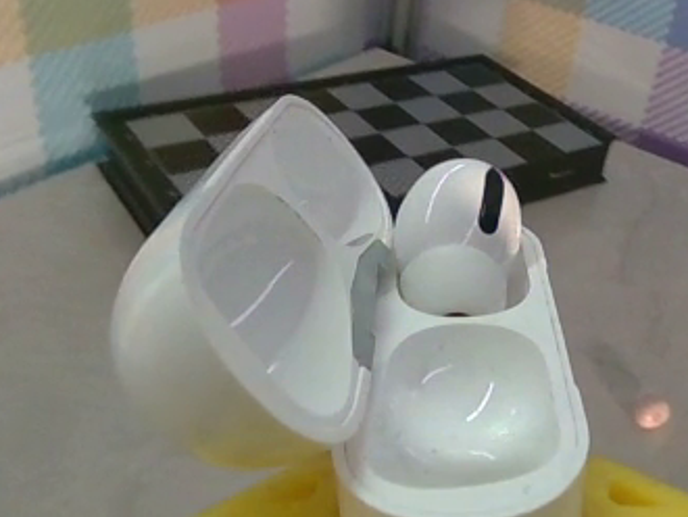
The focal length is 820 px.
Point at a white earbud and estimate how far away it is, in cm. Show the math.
Location: (457, 226)
Edges: (395, 236), (520, 236)
Span in pixels = 520 − 395 = 125 px
Actual span ≈ 1.4 cm
Distance from the camera = focal length × actual span ÷ span in pixels = 820 × 1.4 ÷ 125 = 9.2 cm
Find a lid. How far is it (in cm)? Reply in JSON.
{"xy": [286, 226], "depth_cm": 7.7}
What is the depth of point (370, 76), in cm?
70.0
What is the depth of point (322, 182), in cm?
9.0
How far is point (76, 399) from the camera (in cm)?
41.1
